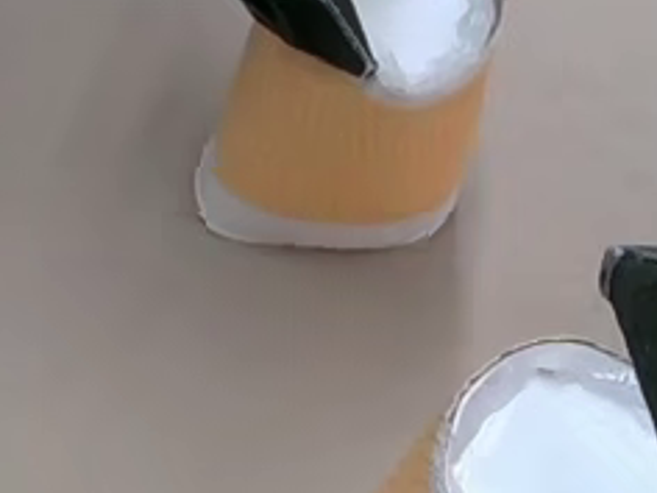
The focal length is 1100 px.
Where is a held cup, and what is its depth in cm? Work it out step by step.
Location: (360, 115)
Edges: (245, 44), (478, 137)
Span in the image = √((478 − 245)² + (137 − 44)²) = 251 px
Physical span ≈ 6.6 cm
Distance from the camera = focal length × physical span ÷ span in the image = 1100 × 6.6 ÷ 251 = 28.9 cm
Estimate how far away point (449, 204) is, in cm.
30.8
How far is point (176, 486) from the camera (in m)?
0.255
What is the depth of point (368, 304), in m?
0.292
